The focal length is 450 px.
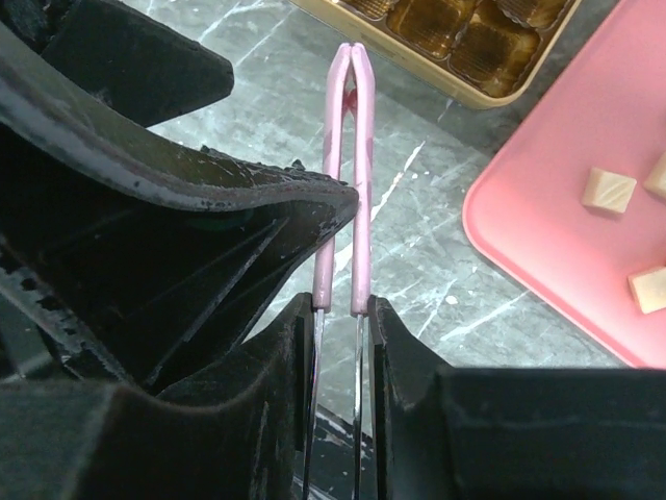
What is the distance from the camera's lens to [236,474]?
0.064 m

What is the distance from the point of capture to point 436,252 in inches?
13.01

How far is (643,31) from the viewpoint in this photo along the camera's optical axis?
0.277 m

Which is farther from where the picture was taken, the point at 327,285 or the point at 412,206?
the point at 412,206

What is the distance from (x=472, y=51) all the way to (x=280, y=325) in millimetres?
249

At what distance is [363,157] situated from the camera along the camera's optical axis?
0.493 feet

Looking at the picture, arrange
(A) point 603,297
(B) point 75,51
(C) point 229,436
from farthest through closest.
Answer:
(A) point 603,297, (B) point 75,51, (C) point 229,436

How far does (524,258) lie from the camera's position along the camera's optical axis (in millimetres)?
319

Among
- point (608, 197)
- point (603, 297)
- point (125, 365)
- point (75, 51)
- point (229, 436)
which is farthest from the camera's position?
point (603, 297)

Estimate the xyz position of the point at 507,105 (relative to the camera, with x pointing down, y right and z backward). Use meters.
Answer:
(-0.099, 0.120, -0.302)

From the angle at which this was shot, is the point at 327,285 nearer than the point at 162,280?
No

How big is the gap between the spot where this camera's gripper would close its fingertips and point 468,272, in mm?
205

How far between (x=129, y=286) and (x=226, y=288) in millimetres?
22

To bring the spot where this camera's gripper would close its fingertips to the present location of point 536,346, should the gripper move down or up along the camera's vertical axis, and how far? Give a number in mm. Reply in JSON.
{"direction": "down", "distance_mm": 55}

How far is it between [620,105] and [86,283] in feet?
1.080

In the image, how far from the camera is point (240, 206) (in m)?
0.085

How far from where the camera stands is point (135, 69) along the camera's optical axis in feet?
0.477

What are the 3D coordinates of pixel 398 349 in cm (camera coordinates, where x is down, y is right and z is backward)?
(2.1, 1.4, -9.4)

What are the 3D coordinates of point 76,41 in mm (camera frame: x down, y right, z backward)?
(-58, -72, -130)

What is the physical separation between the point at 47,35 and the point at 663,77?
337 millimetres

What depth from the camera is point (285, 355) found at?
3.97 inches

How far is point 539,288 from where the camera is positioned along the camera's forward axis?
320 mm

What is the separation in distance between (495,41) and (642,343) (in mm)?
240

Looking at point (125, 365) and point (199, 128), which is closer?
point (125, 365)

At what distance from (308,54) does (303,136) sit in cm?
5.6

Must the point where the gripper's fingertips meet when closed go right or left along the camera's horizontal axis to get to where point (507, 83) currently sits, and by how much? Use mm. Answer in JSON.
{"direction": "right", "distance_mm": 102}

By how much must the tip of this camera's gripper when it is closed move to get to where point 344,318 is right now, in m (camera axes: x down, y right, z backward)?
(0.035, 0.006, -0.203)
